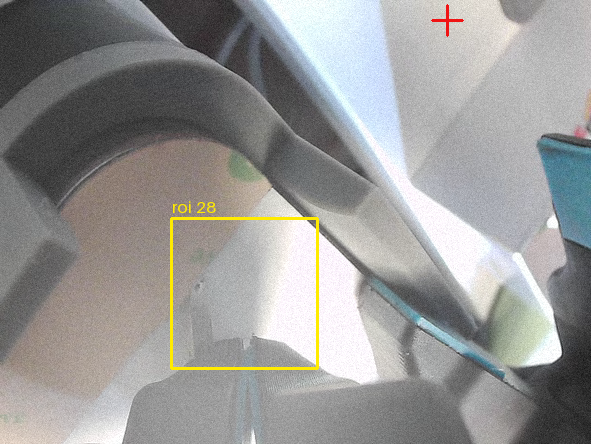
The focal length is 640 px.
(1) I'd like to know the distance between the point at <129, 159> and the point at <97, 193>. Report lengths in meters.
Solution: 0.007 m.
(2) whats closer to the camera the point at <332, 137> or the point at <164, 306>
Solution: The point at <164, 306>.
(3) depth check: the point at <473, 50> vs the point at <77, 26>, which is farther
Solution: The point at <473, 50>.
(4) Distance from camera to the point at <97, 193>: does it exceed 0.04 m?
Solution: Yes.
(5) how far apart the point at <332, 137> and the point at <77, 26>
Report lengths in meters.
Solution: 0.190 m.
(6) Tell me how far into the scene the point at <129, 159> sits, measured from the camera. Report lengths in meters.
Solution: 0.086 m.
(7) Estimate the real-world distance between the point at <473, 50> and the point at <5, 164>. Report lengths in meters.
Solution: 0.280 m.
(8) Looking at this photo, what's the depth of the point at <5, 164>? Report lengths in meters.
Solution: 0.077 m.
